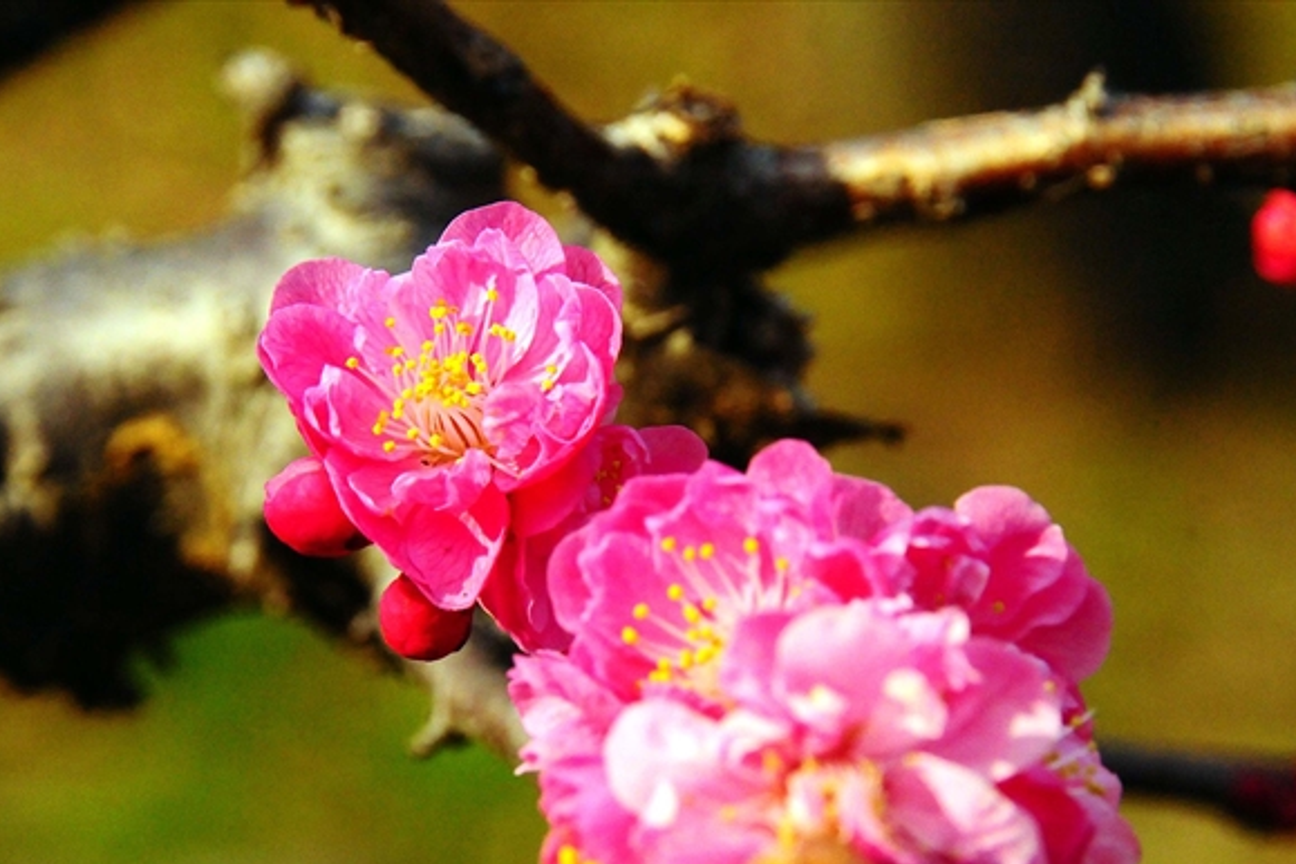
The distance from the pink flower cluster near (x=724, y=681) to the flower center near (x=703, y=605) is 1 cm.
